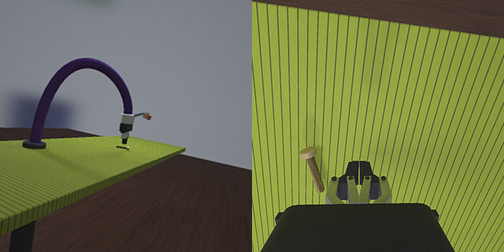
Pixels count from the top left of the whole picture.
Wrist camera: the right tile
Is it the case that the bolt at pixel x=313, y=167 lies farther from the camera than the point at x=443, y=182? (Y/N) N
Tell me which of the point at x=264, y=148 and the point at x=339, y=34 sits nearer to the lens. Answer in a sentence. Of the point at x=264, y=148 and the point at x=339, y=34, the camera is closer to the point at x=339, y=34.
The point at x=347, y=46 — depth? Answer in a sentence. The camera is separated from the point at x=347, y=46 by 0.161 m.
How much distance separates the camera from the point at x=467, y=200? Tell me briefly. The point at x=467, y=200 sits 0.240 m from the camera.
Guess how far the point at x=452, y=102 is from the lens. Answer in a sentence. The image puts the point at x=452, y=102 at a depth of 0.190 m.
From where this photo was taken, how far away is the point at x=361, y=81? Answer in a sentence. In camera coordinates, the point at x=361, y=81 has a depth of 0.173 m.
